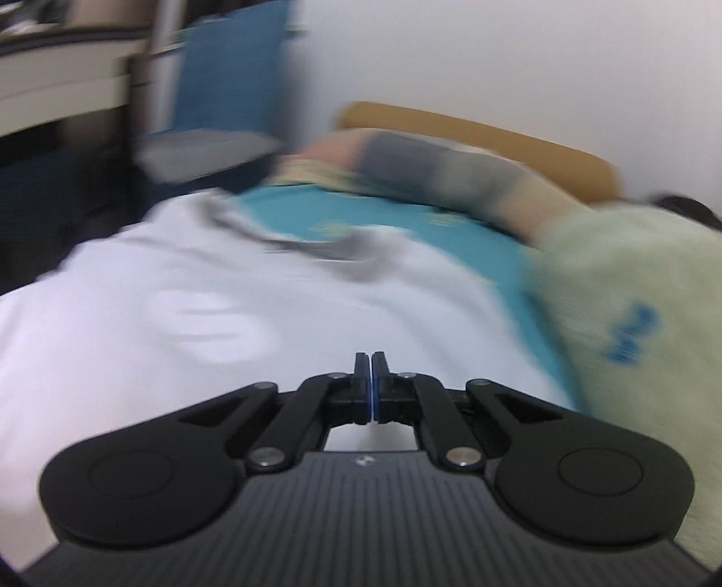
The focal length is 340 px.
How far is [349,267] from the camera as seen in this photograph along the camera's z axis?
0.991 feet

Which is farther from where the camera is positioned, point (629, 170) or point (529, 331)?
point (629, 170)

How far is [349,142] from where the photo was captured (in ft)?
2.036

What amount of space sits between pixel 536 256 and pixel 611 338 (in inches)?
5.60

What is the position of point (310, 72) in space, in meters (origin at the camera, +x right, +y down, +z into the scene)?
(-0.197, -0.735, 1.006)

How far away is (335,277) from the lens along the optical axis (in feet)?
0.977

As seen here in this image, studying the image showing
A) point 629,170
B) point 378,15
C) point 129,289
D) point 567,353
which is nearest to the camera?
point 129,289

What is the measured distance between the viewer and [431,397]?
0.083 m

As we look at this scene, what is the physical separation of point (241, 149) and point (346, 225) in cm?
56.6

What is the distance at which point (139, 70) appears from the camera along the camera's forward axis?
520mm

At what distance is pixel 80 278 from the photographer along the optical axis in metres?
0.242

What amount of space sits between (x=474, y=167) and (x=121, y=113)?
776 millimetres

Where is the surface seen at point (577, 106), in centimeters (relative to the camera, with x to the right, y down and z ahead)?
(60.6, -50.1, 72.6)

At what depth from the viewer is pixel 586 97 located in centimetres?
70.3

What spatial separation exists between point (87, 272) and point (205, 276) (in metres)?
0.145

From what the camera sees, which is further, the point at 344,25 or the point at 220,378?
the point at 344,25

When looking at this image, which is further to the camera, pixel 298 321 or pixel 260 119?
pixel 260 119

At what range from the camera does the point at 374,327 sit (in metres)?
0.254

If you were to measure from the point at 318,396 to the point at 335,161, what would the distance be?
583 mm

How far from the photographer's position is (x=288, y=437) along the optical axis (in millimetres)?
63

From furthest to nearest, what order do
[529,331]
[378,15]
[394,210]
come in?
[378,15]
[394,210]
[529,331]

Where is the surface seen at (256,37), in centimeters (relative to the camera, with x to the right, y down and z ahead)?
(-36.0, -79.2, 83.6)

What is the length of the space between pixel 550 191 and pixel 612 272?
0.383 m
